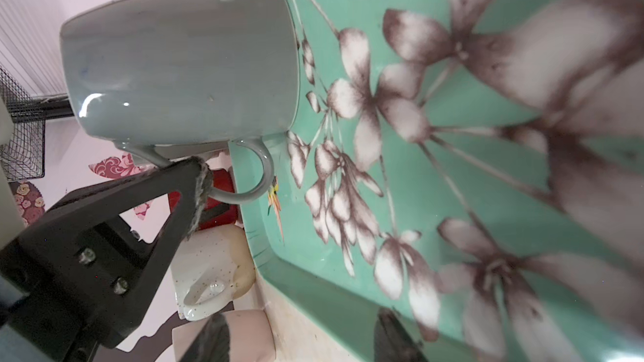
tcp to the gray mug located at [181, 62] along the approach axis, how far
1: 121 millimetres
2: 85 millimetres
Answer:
2: 85 millimetres
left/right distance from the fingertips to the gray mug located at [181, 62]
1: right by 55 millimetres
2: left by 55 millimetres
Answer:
2: left by 55 millimetres
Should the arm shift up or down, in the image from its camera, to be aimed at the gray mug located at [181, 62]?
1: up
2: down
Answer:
1: up
